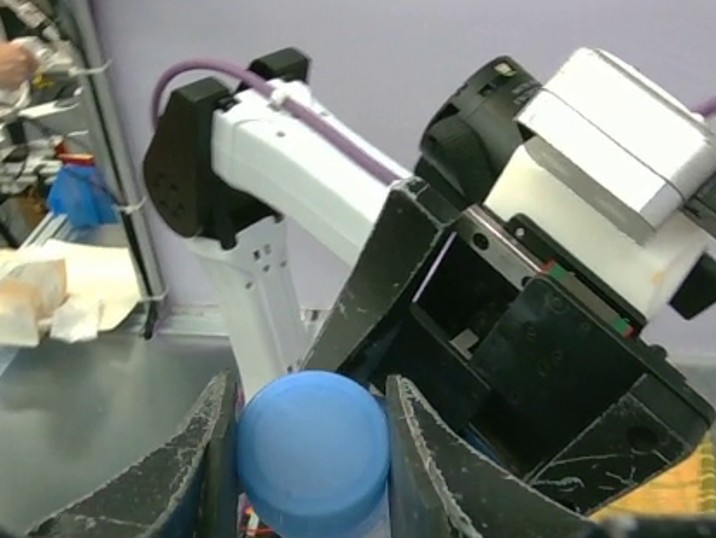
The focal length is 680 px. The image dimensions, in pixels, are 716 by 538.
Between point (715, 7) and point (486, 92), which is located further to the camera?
point (715, 7)

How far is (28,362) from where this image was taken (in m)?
0.869

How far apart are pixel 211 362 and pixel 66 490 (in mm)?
233

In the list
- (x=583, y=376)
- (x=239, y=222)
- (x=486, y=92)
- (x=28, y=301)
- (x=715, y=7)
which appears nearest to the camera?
(x=583, y=376)

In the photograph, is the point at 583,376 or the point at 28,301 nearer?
the point at 583,376

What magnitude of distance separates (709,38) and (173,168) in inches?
21.46

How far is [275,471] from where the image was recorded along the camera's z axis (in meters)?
0.092

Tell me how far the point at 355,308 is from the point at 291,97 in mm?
222

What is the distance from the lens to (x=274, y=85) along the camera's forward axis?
0.412 meters

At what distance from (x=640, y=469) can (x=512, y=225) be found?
3.05 inches

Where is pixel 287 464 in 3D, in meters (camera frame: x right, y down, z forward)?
(-0.010, 0.028, 0.095)

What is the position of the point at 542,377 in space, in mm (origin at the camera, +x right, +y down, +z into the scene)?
(54, 32, 199)

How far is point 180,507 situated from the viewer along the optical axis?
0.078 metres

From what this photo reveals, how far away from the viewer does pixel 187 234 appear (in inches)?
18.32

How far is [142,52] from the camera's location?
73.9 cm

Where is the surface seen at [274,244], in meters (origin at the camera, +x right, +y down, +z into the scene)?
(-0.063, -0.018, 0.504)

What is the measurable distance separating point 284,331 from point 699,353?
1.881 feet

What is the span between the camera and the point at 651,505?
0.651 metres

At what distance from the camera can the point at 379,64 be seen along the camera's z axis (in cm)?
72.5

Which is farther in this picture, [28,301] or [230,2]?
[28,301]

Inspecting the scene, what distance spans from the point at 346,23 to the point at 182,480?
2.219ft

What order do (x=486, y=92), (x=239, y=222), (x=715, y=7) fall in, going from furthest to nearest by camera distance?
(x=715, y=7) > (x=239, y=222) > (x=486, y=92)

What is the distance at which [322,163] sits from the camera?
14.80 inches
